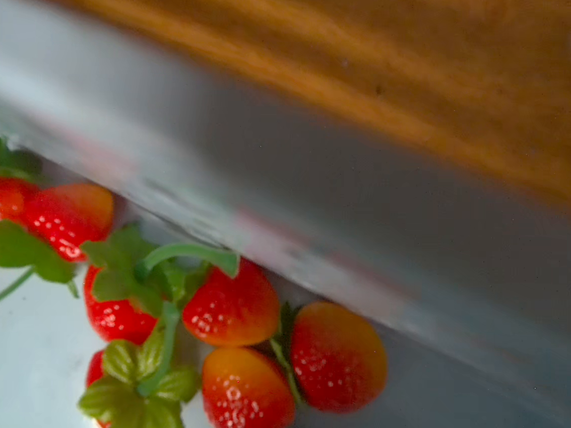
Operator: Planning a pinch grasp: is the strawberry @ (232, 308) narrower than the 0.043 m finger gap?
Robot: Yes
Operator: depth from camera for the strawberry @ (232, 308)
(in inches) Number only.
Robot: 3.4
